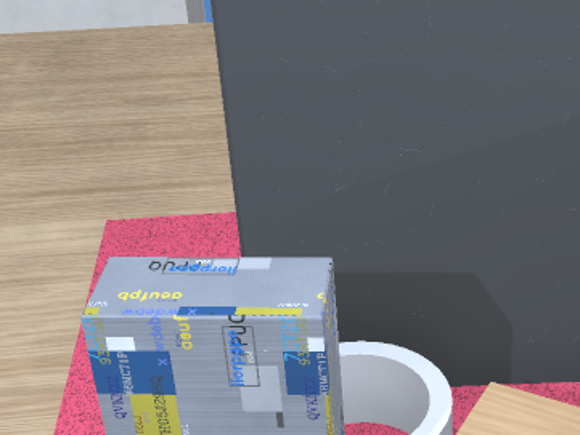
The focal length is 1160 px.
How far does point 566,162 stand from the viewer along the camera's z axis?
0.582m

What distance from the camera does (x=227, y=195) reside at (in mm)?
874

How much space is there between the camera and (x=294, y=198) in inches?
23.74

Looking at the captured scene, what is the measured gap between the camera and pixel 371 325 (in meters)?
0.643

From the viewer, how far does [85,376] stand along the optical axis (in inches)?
27.62

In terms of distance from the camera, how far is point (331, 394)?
0.464 m
